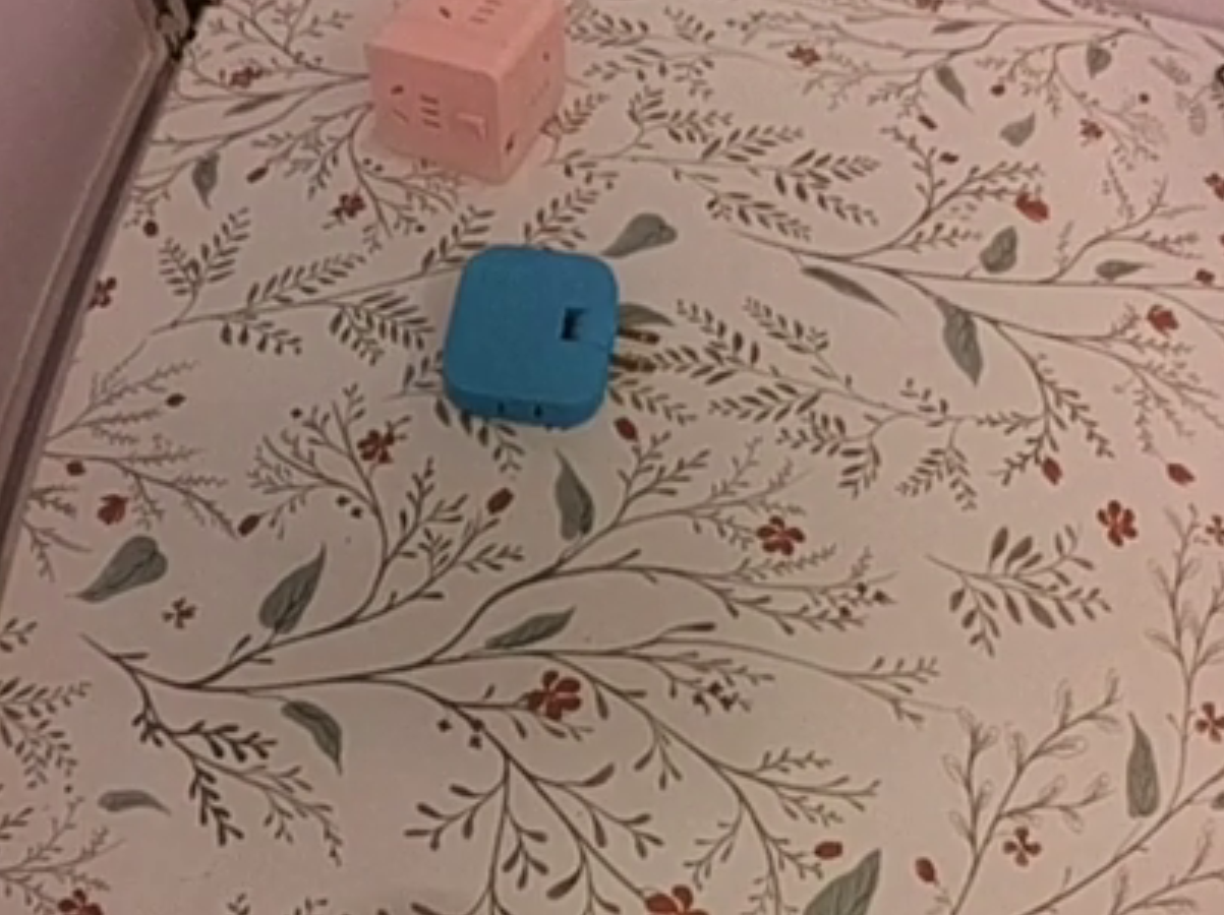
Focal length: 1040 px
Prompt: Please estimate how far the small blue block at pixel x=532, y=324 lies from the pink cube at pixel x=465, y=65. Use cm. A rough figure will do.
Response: 10 cm.

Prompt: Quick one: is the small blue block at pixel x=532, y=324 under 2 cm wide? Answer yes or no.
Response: No.

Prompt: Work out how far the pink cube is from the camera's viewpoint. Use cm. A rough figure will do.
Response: 36 cm.

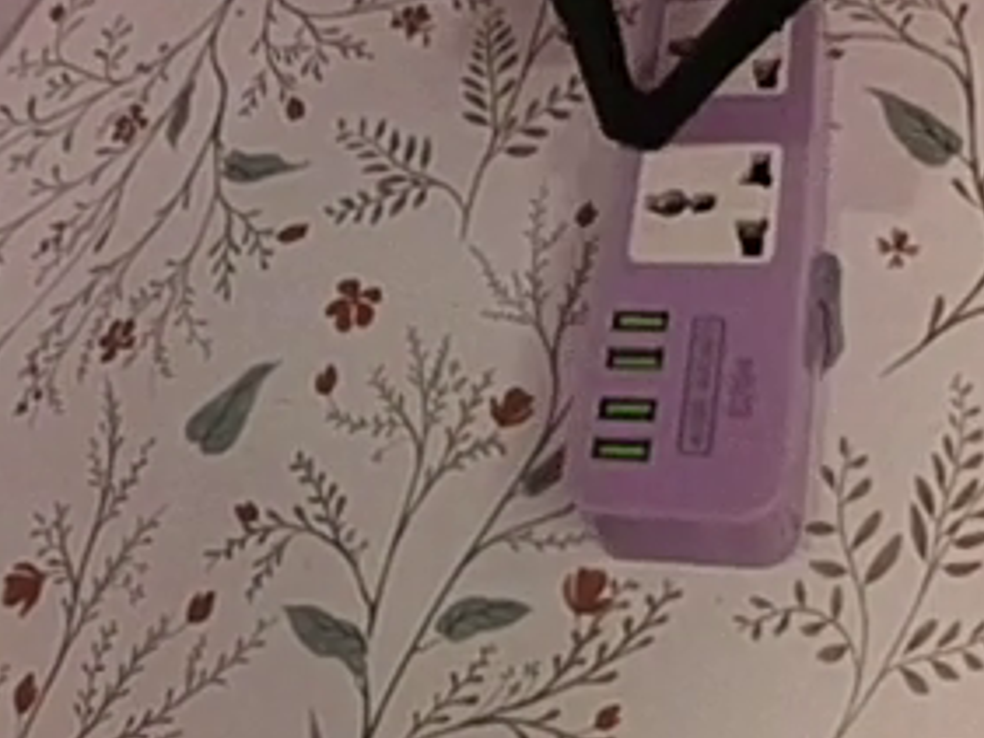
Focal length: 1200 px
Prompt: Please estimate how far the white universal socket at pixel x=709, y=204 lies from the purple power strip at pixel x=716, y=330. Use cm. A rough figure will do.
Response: 3 cm.

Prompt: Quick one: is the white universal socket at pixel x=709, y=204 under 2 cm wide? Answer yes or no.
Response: No.

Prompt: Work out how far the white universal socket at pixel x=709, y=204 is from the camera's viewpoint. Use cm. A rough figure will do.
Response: 27 cm.

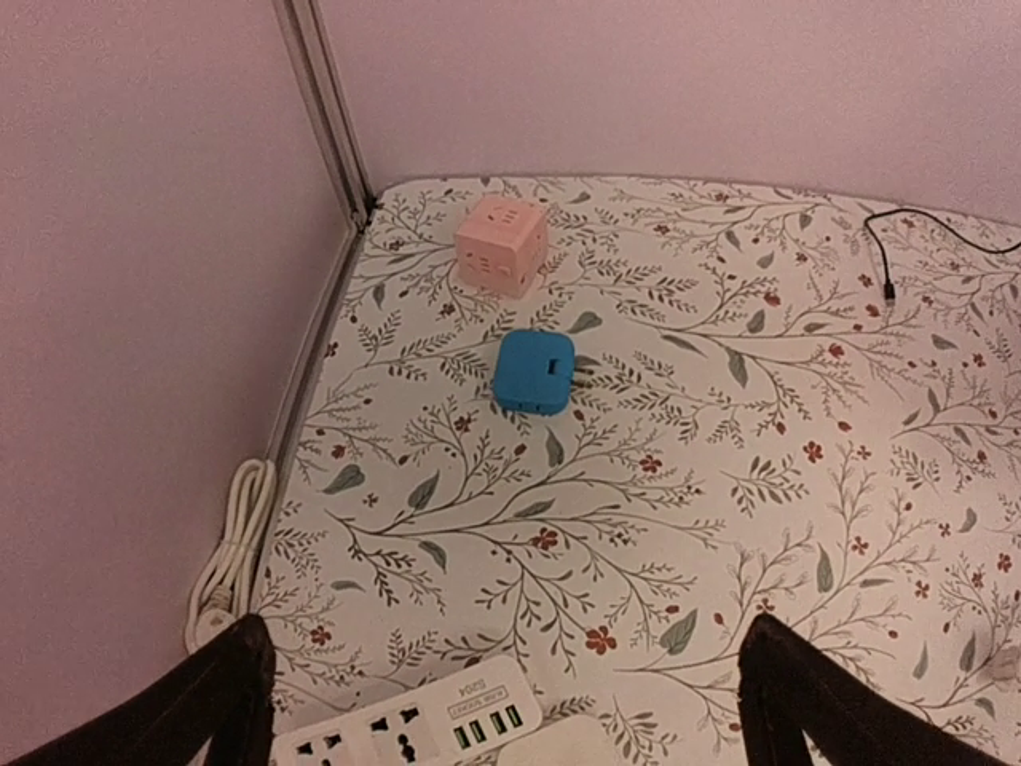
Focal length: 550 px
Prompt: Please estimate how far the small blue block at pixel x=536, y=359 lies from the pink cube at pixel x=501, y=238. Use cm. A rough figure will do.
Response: 10 cm.

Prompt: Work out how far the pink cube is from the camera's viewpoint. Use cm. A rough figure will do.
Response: 42 cm.

